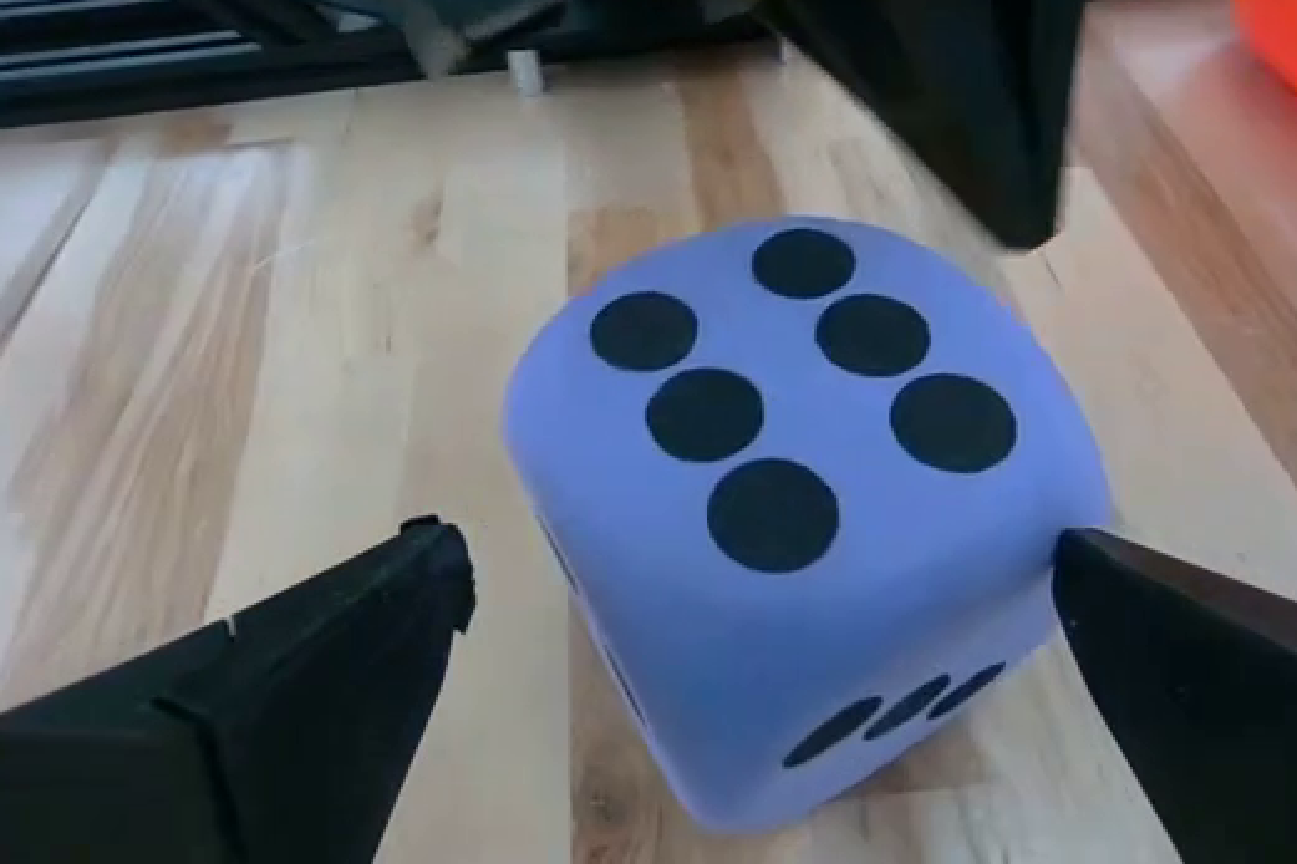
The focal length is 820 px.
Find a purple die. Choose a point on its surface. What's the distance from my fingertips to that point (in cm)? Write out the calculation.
Where the fingertips would meet: at (768, 557), depth ~ 10.9 cm
Purple die: at (800, 506), depth ~ 10.4 cm
Ahead = object depth - fingertip depth = 10.4 - 10.9 = -0.5 cm
Right of the fingertips ~ 0.4 cm
Down from the fingertips ~ -0.7 cm
Straight-line distance = sqrt(ahead**2 + right**2 + down**2) = sqrt((-0.5)**2 + 0.4**2 + (-0.7)**2) = 0.9 cm
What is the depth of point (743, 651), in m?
0.098
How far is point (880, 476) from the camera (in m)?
0.106
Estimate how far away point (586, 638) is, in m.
0.182
